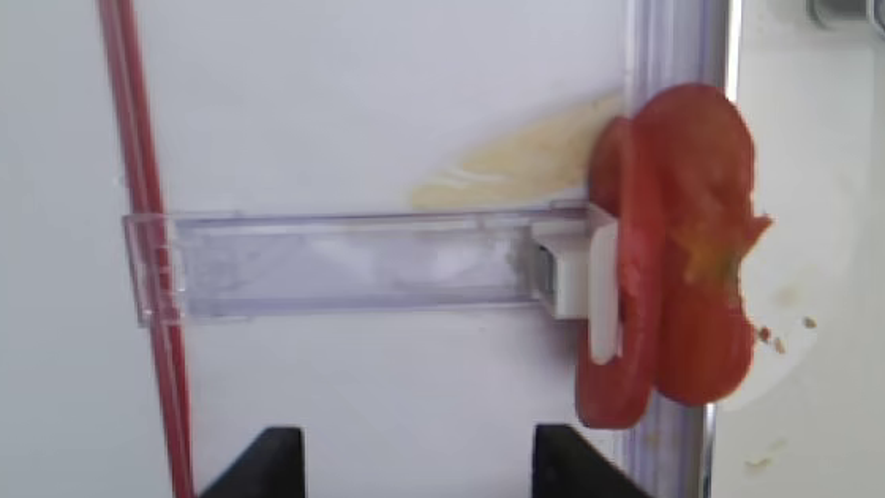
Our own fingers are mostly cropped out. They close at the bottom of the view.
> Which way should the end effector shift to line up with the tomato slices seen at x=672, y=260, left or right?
Right
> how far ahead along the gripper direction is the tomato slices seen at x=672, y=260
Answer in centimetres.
10.6 centimetres
